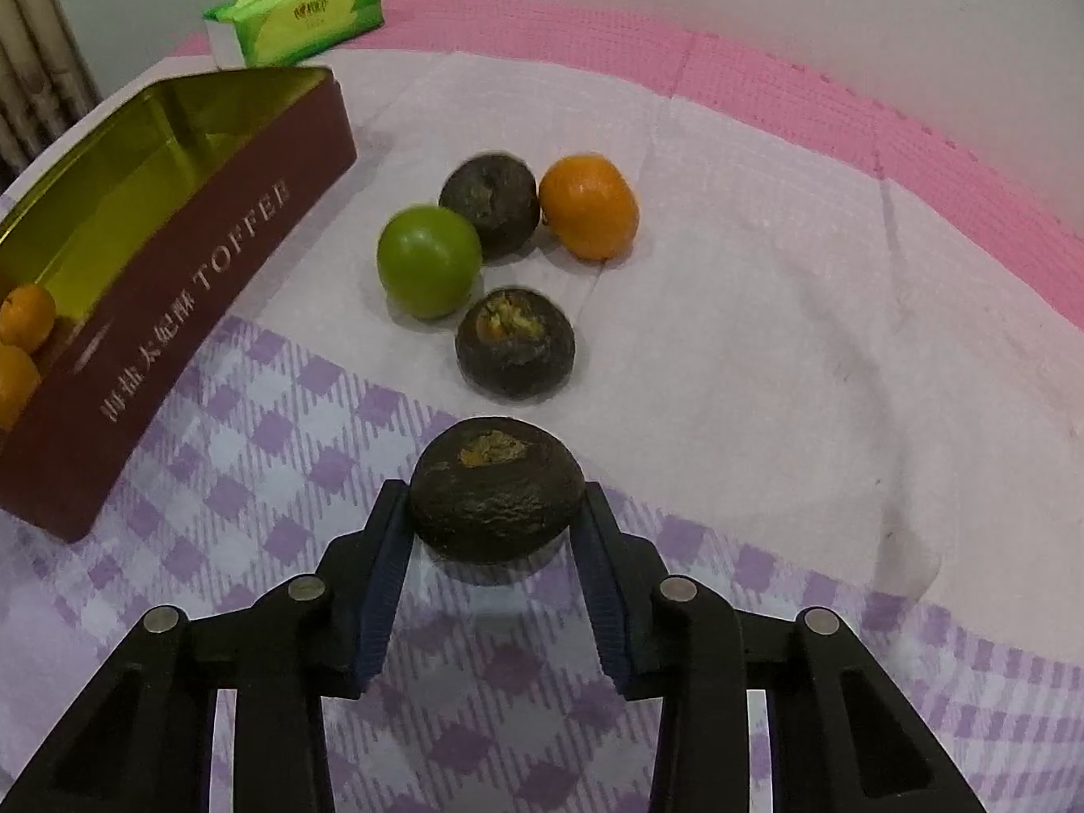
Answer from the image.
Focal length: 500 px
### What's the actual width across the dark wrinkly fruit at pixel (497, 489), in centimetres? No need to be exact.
Approximately 4 centimetres.

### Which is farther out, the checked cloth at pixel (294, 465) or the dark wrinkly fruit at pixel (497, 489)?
The checked cloth.

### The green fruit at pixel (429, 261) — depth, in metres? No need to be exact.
Approximately 0.15 metres.

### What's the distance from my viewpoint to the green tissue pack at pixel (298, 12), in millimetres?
Approximately 296 millimetres.

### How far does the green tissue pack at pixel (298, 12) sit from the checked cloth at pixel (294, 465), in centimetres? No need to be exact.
Approximately 35 centimetres.

